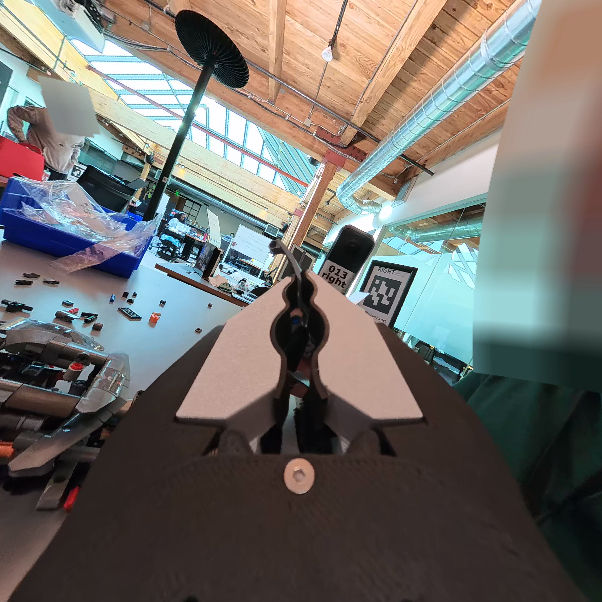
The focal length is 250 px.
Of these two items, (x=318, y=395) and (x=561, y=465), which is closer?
(x=318, y=395)

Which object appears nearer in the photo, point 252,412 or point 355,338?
point 252,412

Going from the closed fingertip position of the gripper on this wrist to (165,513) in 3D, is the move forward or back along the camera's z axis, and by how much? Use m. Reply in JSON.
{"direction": "back", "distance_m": 0.107}

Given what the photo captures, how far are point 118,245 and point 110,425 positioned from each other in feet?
1.47

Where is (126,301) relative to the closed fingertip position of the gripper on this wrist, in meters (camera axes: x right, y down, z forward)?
(-0.284, 0.016, 0.260)

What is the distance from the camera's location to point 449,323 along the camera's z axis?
2243mm

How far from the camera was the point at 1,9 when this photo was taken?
4.16 meters

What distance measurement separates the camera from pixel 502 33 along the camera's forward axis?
1.39 meters

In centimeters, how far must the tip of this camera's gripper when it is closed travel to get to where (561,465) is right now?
30.7

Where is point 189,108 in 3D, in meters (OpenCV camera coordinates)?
(-0.625, -1.078, 1.416)

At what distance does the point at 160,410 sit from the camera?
2.56 inches

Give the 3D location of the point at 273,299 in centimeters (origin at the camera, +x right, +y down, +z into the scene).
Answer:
(-1.2, 0.0, 10.8)

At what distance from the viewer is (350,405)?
66mm

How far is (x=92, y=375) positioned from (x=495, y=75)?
2.46 meters

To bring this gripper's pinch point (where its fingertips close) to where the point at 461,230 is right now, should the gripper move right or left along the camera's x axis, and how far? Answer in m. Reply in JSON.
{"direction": "right", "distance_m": 2.303}

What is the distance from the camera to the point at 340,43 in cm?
276.9

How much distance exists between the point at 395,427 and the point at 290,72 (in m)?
4.63

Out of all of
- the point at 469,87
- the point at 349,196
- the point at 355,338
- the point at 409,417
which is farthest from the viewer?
the point at 349,196

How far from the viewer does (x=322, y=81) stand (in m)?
3.39

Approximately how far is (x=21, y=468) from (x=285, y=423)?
0.21 meters

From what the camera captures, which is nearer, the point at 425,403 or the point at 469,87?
the point at 425,403

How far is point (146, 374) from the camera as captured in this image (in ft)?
0.84

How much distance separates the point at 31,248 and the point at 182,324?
1.017 feet

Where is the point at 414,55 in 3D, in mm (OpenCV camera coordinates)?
(1150, -2482, 2555)

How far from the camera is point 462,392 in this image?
0.39m

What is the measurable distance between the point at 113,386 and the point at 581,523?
1.193 feet

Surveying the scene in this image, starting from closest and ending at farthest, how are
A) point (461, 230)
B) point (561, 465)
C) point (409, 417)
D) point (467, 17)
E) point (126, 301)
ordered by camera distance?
1. point (409, 417)
2. point (561, 465)
3. point (126, 301)
4. point (467, 17)
5. point (461, 230)
